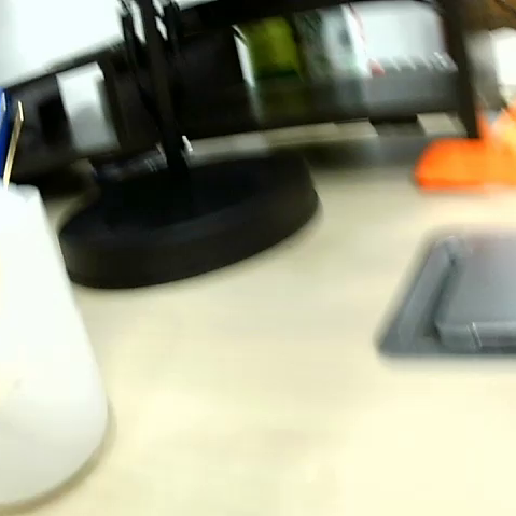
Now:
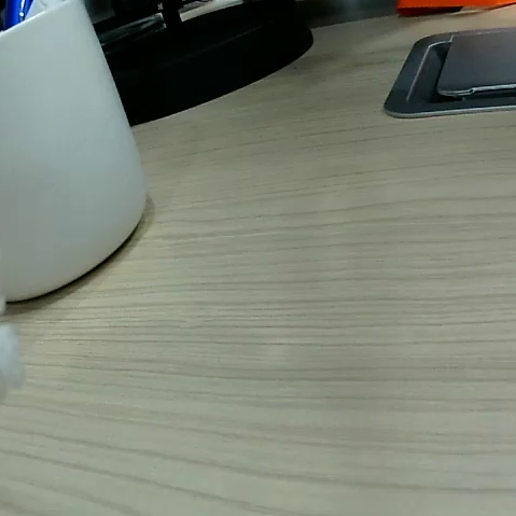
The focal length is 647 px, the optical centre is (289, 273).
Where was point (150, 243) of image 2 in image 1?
[108, 478]
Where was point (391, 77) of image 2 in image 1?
[392, 289]
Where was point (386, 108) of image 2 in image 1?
[374, 340]
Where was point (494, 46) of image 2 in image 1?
[511, 258]
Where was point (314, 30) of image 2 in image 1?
[323, 195]
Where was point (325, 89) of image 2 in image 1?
[320, 296]
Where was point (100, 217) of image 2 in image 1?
[56, 451]
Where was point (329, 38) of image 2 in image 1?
[337, 210]
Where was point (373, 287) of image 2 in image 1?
out of view
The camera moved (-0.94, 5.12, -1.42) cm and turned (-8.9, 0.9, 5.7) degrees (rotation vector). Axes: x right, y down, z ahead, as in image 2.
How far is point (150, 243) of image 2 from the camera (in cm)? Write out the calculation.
Match in image 1: (108, 478)
Lens distortion: too large to triangulate
Depth ≈ 21.0 cm
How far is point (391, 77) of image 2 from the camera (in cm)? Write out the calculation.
Match in image 1: (392, 289)
Lens distortion: too large to triangulate
Depth ≈ 27.8 cm
